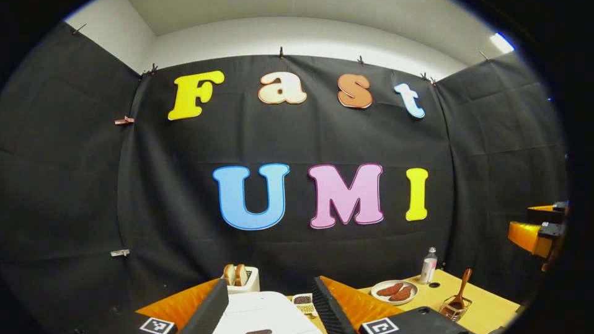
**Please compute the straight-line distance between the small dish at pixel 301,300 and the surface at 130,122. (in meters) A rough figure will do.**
1.25

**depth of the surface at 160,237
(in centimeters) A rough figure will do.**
69

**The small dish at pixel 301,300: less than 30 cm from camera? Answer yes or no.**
No.

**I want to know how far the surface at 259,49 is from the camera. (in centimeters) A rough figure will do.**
98

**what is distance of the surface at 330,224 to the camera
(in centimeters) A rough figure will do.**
82

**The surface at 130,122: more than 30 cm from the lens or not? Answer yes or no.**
Yes.

